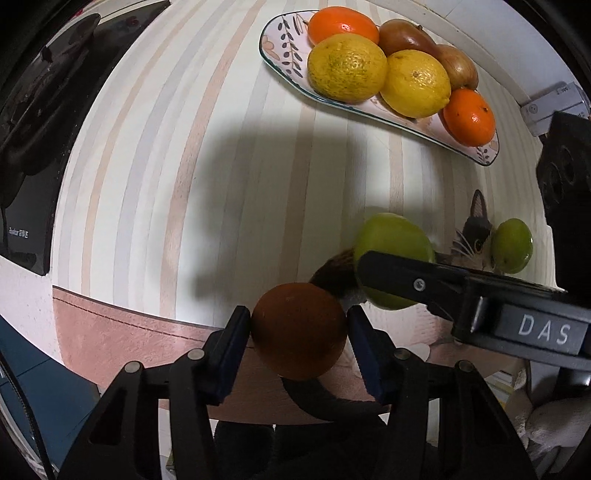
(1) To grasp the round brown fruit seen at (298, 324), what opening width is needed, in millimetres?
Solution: roughly 48 mm
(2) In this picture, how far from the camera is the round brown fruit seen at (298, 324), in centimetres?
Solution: roughly 10 cm
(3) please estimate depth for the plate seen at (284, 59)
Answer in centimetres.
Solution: roughly 14 cm
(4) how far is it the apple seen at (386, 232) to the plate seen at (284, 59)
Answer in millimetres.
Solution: roughly 162 mm
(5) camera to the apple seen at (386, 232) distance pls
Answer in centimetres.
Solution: roughly 12 cm
